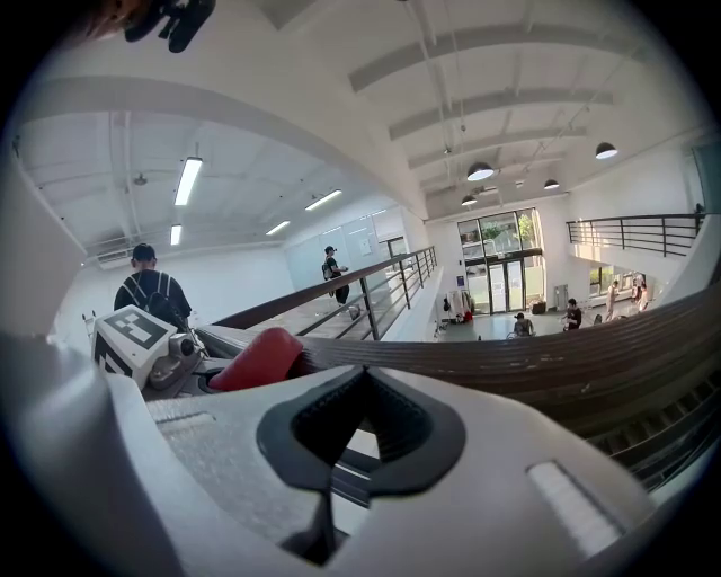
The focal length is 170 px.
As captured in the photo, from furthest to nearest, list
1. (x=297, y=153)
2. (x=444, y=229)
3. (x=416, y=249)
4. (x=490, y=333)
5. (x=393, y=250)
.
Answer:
(x=393, y=250), (x=444, y=229), (x=490, y=333), (x=416, y=249), (x=297, y=153)

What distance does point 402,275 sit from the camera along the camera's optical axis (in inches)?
102.42

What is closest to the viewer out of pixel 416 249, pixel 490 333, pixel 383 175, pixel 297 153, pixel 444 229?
pixel 383 175

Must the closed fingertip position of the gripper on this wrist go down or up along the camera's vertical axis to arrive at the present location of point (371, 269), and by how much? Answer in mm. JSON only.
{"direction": "up", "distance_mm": 200}

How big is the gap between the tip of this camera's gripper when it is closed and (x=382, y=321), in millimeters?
1791

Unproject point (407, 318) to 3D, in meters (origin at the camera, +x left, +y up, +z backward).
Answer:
(-0.585, -0.486, -2.369)

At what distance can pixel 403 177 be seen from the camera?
3.41 m

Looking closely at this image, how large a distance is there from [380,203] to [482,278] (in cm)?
525.6

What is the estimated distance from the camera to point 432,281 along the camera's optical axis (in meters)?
4.46

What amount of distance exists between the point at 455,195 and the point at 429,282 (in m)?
4.14

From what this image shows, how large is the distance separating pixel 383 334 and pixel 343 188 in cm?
457.7

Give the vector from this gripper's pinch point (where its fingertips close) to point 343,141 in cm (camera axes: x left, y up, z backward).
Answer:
(21.8, 143.3, -124.2)

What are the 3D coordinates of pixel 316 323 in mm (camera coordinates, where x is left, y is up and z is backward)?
(311, -245, -1012)

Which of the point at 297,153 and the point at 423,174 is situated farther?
the point at 423,174

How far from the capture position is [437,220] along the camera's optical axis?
6.20 meters

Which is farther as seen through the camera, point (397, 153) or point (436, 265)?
point (436, 265)

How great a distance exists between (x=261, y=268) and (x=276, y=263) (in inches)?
25.59

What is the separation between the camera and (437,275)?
511.3 cm

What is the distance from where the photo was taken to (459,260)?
6.48 metres

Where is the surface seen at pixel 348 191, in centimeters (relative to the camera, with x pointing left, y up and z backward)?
(53.2, 281.0, -471.8)

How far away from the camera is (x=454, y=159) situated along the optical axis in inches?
155.04

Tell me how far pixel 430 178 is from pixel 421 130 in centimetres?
289.3

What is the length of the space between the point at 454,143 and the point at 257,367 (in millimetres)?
5307

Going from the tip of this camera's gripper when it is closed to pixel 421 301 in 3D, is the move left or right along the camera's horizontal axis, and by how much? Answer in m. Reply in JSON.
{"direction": "right", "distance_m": 1.040}

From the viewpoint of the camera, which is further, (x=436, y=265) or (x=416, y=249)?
(x=436, y=265)

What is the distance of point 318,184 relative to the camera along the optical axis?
418.5 centimetres

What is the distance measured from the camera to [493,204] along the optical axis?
5251 millimetres
